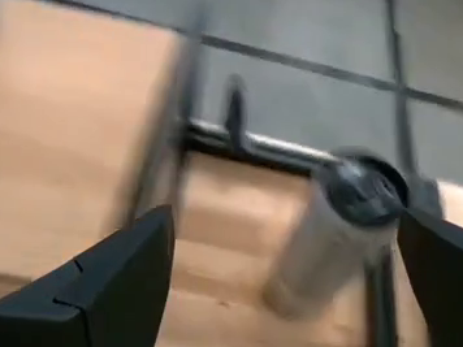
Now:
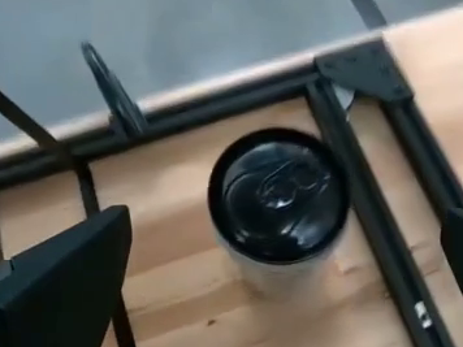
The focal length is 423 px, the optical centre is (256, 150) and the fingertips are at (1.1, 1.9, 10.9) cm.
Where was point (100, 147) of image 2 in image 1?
[212, 144]
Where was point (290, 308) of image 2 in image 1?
[287, 329]
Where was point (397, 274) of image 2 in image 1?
[382, 346]
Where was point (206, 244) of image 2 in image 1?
[246, 249]
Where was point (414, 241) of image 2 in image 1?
[404, 334]
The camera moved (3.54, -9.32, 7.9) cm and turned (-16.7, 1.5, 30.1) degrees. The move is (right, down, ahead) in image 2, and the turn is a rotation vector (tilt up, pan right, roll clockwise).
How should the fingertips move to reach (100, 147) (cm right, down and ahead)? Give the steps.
In image 1: (212, 144)
Lens distortion: small
With the camera's turn undone = (212, 144) rotated by (16.7, -1.5, -30.1) degrees = (170, 50)
Shift in y = 50 - 147 = -97 px
Pixels from centre = 50 - 150 = -100 px
Depth = (focal length * move down - pixels from centre * move ahead) / shift = (423 * (-9.32) - (-100) * 7.9) / (-97) = (-3942.36 - (-790)) / (-97) = -3152.36 / (-97) = 32.5 cm
Right of the camera = (x - centre x) * depth / focal length = (100 - 256) * 32.5 / 423 = -12.0 cm
Down from the camera = (y - centre y) * depth / focal length = (147 - 150) * 32.5 / 423 = -0.2 cm
Offset = (right, down, depth) - fingertips = (-12.0, -0.2, 32.5) - (1.1, 1.9, 10.9) = (-13.1, -2.1, 21.6) cm
Would the fingertips close on that exact spot? no
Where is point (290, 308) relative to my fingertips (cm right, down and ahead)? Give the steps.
In image 1: (287, 329)
Lens distortion: small
With the camera's turn undone = (287, 329) rotated by (16.7, -1.5, -30.1) degrees = (324, 168)
Shift in y = 168 - 308 = -140 px
Pixels from centre = 168 - 150 = 18 px
Depth = (focal length * move down - pixels from centre * move ahead) / shift = (423 * (-9.32) - 18 * 7.9) / (-140) = (-3942.36 - 142.2) / (-140) = -4084.56 / (-140) = 29.2 cm
Right of the camera = (x - centre x) * depth / focal length = (290 - 256) * 29.2 / 423 = 2.3 cm
Down from the camera = (y - centre y) * depth / focal length = (308 - 150) * 29.2 / 423 = 10.9 cm
Offset = (right, down, depth) - fingertips = (2.3, 10.9, 29.2) - (1.1, 1.9, 10.9) = (1.2, 9.0, 18.3) cm
Would the fingertips close on that exact spot? no
